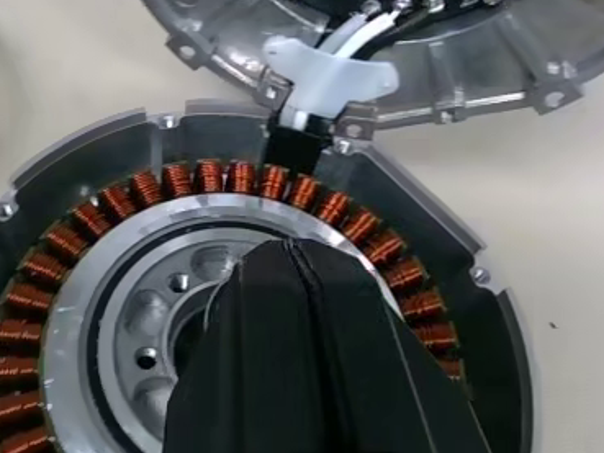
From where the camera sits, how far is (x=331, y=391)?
0.063m

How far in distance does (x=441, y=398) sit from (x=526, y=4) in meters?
0.065

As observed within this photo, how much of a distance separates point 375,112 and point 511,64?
2.3 centimetres

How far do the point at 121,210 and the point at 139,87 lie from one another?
52mm

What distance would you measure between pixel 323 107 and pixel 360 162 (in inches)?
0.52

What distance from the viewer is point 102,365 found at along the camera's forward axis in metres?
0.096

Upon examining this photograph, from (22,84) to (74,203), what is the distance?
53 mm

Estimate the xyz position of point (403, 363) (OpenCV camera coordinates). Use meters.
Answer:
(0.010, 0.014, 0.068)

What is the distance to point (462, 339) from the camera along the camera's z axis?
114mm

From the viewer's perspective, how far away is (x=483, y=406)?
0.351 ft

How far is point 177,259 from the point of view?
0.353ft

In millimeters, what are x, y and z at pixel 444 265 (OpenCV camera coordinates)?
(24, 7, 118)

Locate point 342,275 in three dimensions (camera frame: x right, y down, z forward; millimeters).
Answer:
(5, 6, 83)

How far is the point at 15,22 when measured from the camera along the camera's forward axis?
0.155 metres

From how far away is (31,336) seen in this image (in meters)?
0.098

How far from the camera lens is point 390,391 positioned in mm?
63

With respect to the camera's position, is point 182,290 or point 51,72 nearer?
point 182,290

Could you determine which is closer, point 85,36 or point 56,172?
point 56,172

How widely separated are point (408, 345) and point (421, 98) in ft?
0.190

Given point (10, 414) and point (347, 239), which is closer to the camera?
point (10, 414)

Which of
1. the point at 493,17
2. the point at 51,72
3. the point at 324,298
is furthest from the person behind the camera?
the point at 51,72

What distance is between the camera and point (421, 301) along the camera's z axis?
115 mm

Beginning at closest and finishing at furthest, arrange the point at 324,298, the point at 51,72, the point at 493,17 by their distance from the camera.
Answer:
the point at 324,298 < the point at 493,17 < the point at 51,72
